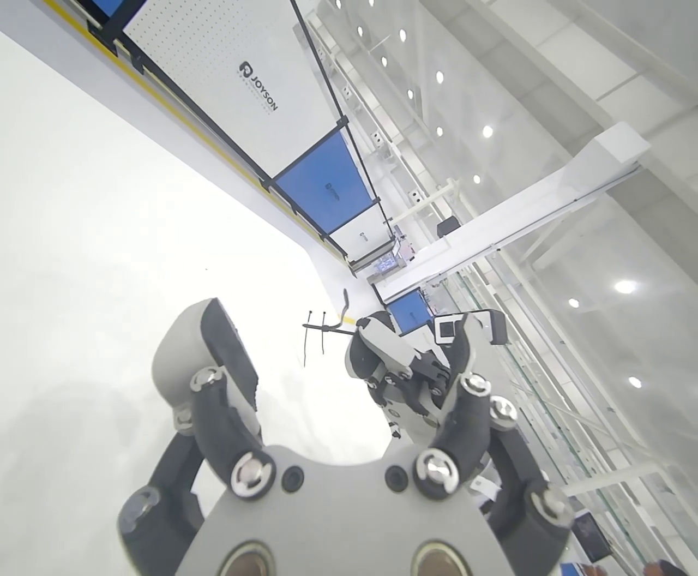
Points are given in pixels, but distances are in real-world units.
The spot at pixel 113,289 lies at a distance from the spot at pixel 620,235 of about 3865 mm.
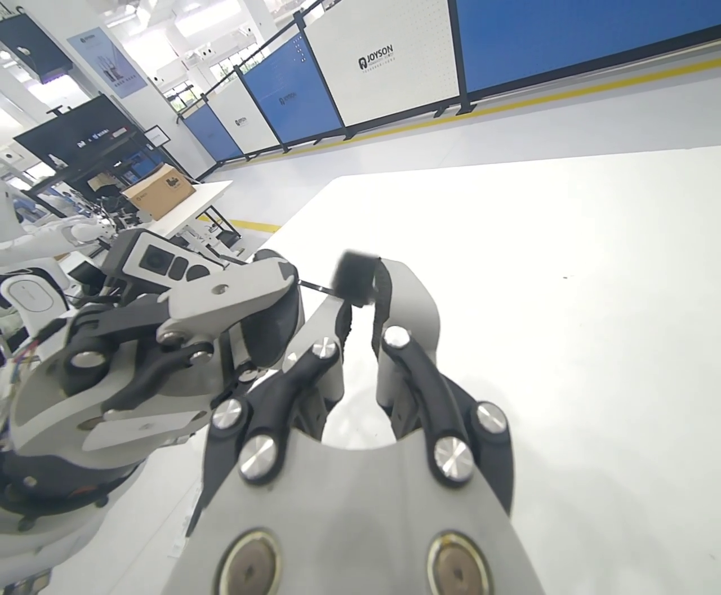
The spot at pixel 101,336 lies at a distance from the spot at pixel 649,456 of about 297 mm.
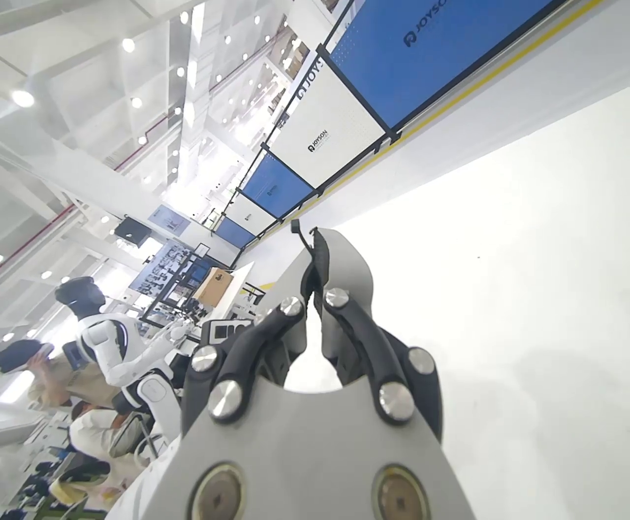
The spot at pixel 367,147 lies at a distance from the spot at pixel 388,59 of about 806 mm.
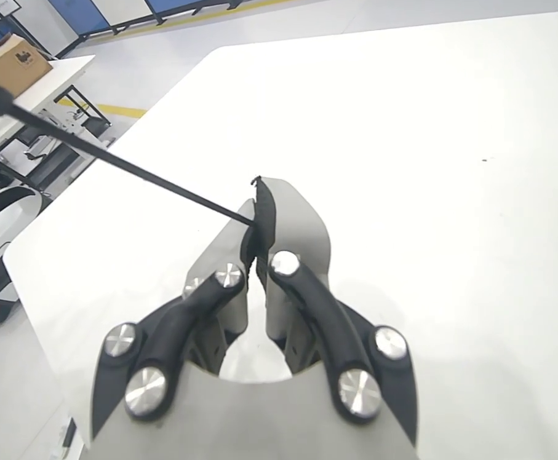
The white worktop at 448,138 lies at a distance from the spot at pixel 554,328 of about 166 mm.
